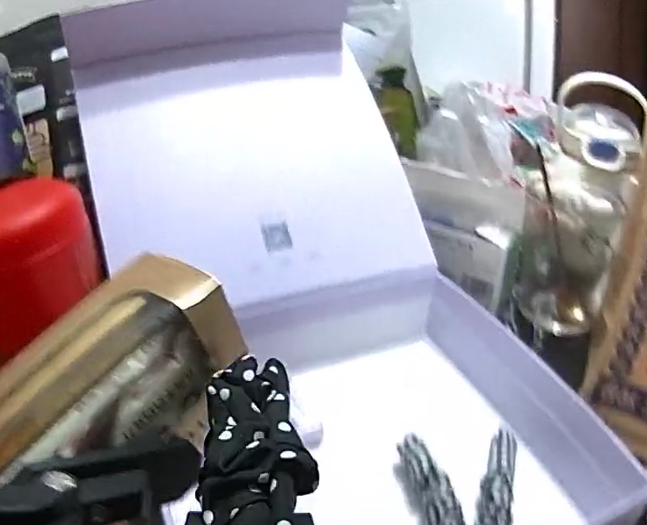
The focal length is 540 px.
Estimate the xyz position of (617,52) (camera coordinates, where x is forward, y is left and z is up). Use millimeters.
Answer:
(3152, -2027, 1548)

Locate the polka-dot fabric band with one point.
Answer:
(252,488)

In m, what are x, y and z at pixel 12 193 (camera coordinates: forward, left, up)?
(0.302, 0.192, 0.053)

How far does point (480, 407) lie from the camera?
335 millimetres

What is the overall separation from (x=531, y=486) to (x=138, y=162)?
32.3cm

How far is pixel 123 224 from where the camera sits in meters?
0.34

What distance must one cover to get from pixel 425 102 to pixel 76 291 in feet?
1.64

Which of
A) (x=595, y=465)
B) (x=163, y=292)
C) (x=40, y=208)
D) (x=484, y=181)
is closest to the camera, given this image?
(x=163, y=292)

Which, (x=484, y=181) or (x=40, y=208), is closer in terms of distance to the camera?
(x=40, y=208)

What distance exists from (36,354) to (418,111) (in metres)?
0.58

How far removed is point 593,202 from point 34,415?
0.45 meters

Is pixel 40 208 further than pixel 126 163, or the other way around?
pixel 126 163

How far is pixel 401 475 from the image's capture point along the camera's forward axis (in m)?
0.29

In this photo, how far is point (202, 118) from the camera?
37.6 centimetres

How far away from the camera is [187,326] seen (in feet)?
0.45

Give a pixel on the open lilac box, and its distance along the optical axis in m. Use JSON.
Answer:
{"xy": [542, 400], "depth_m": 0.291}

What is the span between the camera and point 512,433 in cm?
31.4

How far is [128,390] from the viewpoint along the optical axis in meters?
0.13

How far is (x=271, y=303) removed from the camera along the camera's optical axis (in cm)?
34.5
